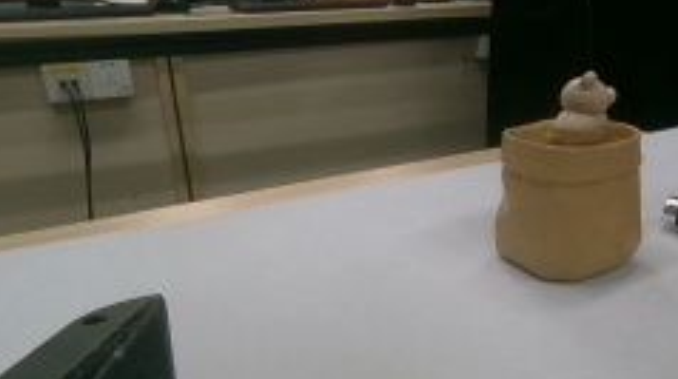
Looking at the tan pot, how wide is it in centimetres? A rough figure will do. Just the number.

8

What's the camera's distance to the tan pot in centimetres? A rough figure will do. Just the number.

33

